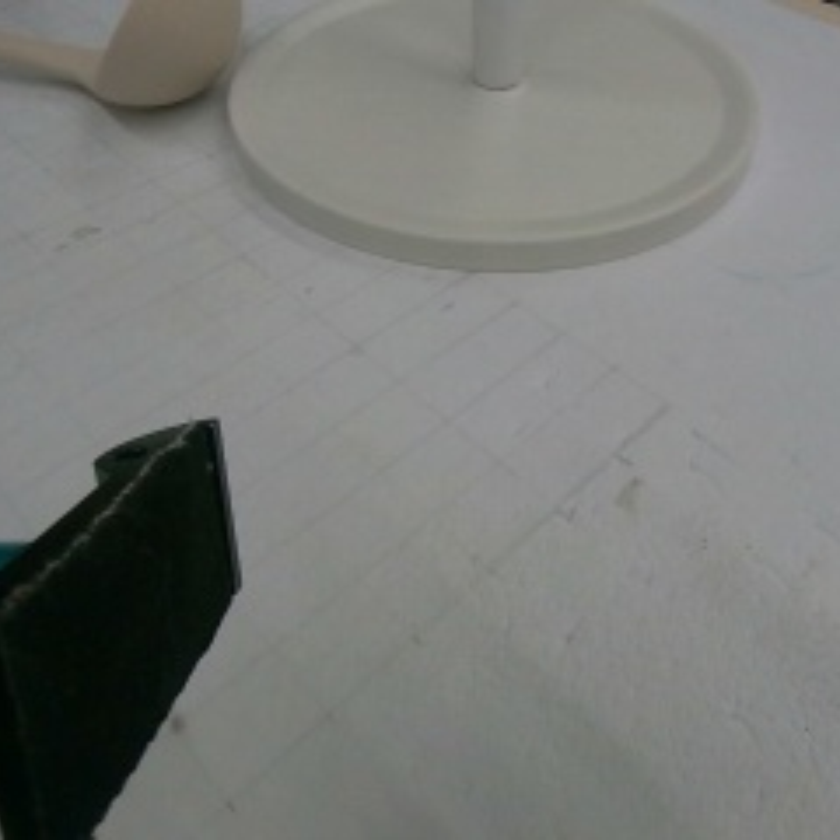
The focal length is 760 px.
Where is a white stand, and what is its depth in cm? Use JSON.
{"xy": [498, 134], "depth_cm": 27.5}
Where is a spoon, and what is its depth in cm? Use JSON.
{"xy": [166, 57], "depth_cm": 28.1}
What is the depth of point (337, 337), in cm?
22.4
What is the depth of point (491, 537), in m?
0.181
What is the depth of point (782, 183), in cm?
27.9
